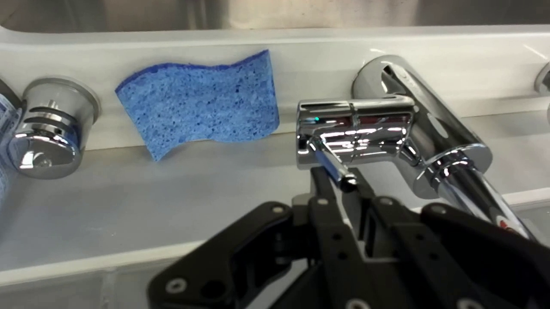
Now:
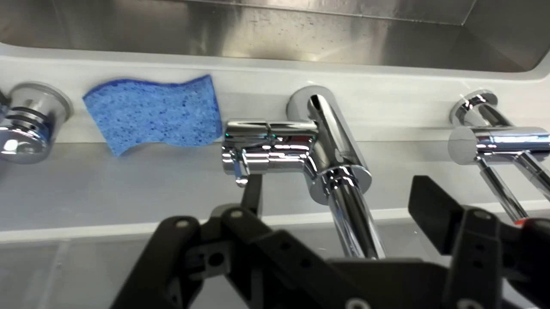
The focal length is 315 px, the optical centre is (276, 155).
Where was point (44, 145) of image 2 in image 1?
[74, 153]
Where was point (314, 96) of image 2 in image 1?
[387, 68]
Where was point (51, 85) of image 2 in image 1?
[74, 78]
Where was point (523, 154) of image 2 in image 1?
out of view
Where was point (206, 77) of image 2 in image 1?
[264, 53]
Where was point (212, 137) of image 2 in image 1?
[269, 128]
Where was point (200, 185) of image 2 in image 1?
[261, 187]
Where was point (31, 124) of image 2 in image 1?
[56, 128]
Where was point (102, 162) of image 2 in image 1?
[140, 169]
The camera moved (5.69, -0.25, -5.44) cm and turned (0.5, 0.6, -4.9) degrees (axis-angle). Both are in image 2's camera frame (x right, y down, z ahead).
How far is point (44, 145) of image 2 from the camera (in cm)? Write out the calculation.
Same point in image 1: (74, 153)
Lens distortion: small
Without the rotation = (74, 153) rotated by (-0.5, -0.6, 4.9) degrees = (70, 138)
Disparity in x = 70 − 44 = 26 px
Pixels from centre = 70 − 276 = -206 px
Depth = (focal length × move right − pixels from centre × move ahead) / disparity = (315 × 5.69 − (-206) × (-5.44)) / 26 = (1792.35 − 1120.64) / 26 = 671.71 / 26 = 25.8 cm
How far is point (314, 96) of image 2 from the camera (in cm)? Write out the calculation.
Same point in image 1: (387, 68)
Lens distortion: small
Without the rotation = (387, 68) rotated by (-0.5, -0.6, 4.9) degrees = (390, 81)
Disparity in x = 390 − 314 = 76 px
Pixels from centre = 390 − 276 = 114 px
Depth = (focal length × move right − pixels from centre × move ahead) / disparity = (315 × 5.69 − 114 × (-5.44)) / 76 = (1792.35 − (-620.16)) / 76 = 2412.51 / 76 = 31.7 cm
